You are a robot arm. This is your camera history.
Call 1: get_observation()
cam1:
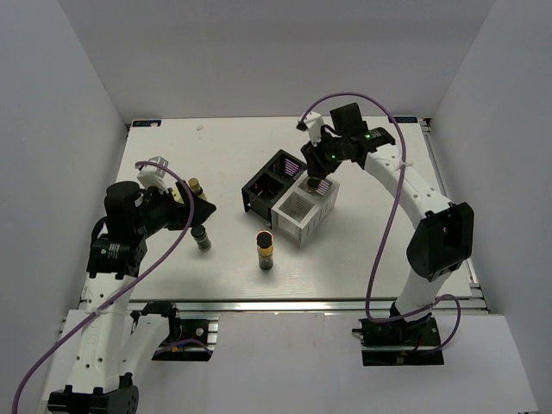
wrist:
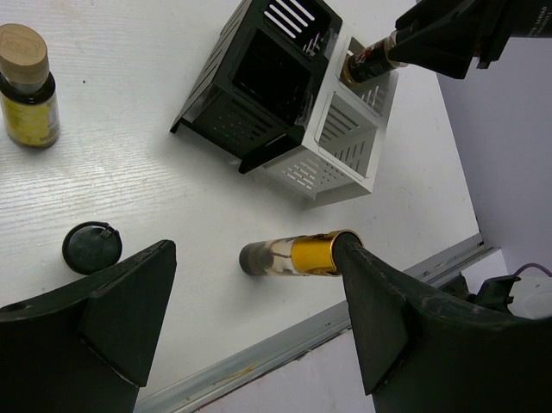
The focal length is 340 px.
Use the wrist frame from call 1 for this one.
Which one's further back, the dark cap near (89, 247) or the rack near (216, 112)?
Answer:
The rack.
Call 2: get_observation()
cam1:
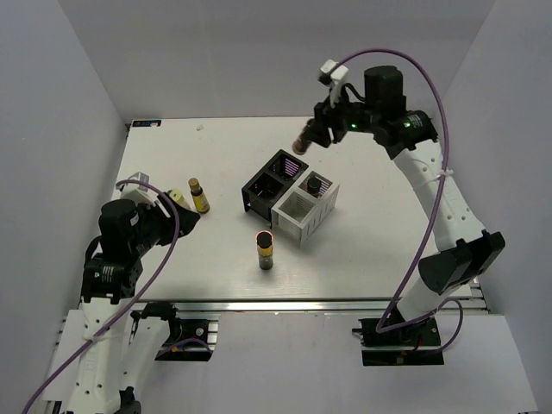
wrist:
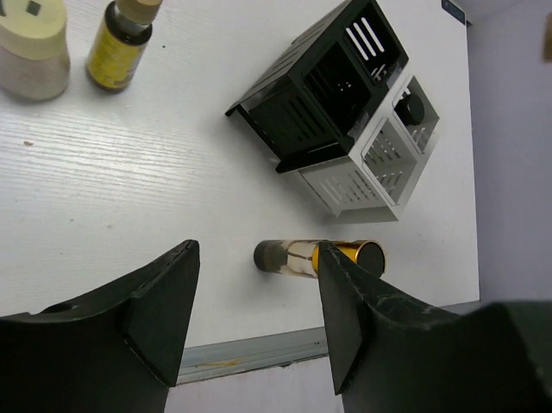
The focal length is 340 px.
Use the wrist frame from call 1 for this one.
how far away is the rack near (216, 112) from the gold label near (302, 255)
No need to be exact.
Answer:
17 cm.
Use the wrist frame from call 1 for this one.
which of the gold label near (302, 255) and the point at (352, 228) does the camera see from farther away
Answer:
The point at (352, 228).
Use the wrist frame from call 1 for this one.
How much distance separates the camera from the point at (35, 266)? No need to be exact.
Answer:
32 cm.
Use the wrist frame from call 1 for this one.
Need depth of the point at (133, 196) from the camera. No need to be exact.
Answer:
37 cm.
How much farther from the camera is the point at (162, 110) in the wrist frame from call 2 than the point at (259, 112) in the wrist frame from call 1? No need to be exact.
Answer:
6 cm.
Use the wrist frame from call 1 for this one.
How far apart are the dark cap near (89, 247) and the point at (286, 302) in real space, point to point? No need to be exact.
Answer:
28 cm.
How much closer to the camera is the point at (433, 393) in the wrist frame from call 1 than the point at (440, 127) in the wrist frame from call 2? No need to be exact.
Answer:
40 cm.
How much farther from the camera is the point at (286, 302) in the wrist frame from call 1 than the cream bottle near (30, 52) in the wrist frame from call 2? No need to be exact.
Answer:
22 cm.
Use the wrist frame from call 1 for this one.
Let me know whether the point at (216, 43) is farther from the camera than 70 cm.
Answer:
No.
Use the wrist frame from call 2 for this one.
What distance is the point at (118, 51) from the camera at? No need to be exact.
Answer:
28 cm.
